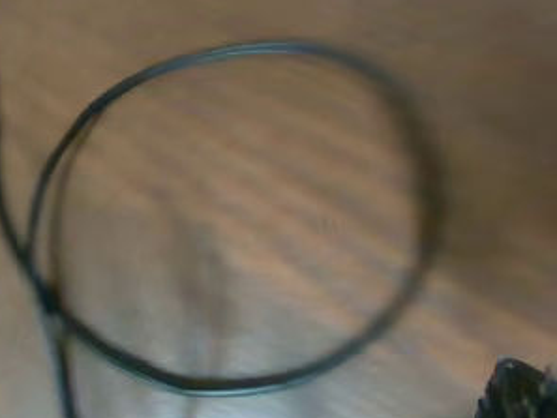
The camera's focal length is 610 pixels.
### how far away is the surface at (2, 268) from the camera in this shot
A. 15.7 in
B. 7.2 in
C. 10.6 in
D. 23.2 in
C.

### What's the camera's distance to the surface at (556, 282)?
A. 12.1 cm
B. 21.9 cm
B.

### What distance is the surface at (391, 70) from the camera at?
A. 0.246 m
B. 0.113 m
A.

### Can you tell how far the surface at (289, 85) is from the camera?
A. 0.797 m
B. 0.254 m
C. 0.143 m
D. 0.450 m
B.

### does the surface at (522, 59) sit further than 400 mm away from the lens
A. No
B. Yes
A.

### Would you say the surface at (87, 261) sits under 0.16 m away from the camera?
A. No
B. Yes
A.

